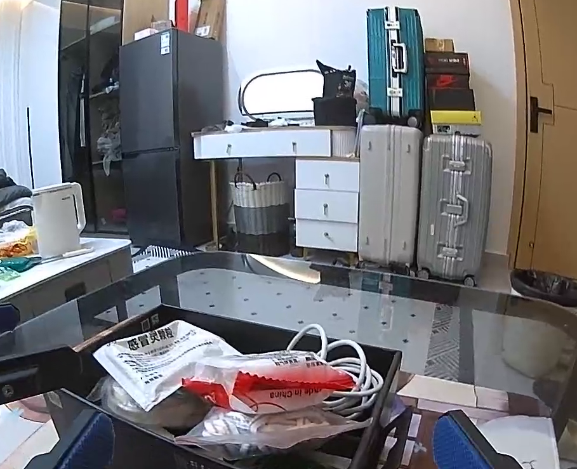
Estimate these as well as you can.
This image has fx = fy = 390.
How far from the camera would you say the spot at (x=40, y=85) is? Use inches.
105.9 in
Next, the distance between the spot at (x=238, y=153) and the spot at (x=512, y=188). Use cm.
160.9 cm
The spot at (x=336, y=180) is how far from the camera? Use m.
1.996 m
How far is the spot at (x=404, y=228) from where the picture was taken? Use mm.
1890 mm
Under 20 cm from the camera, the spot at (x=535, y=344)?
No
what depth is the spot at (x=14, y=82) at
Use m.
2.733 m
